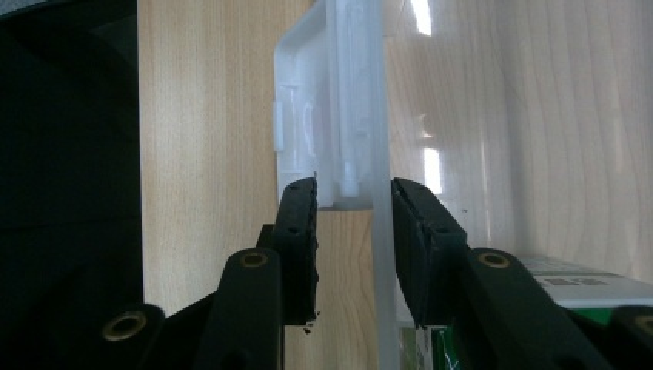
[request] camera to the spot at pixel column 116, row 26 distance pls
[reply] Approximately 0.295 m
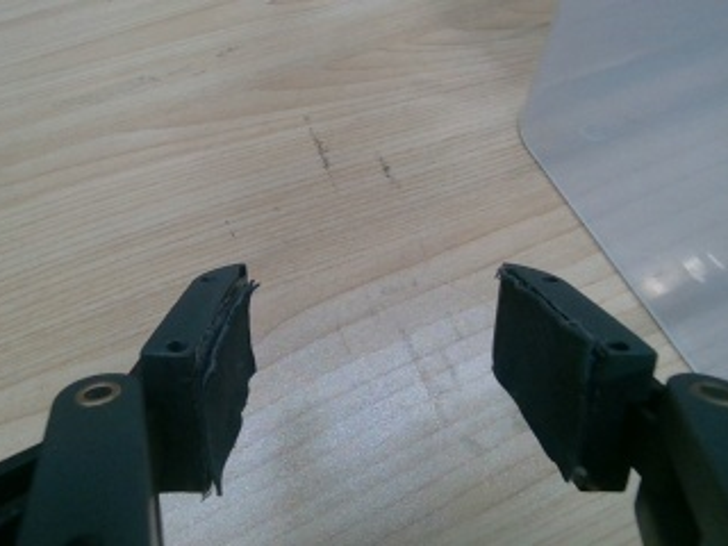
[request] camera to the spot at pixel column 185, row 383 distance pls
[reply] Approximately 0.069 m
